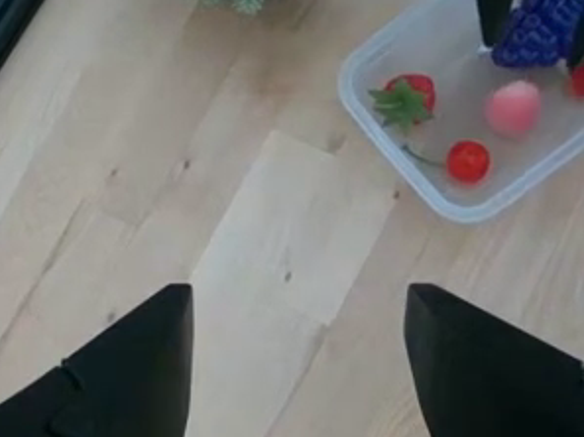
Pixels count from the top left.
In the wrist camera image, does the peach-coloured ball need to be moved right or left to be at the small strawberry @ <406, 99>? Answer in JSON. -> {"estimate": "left"}
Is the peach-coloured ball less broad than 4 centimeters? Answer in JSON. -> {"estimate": true}
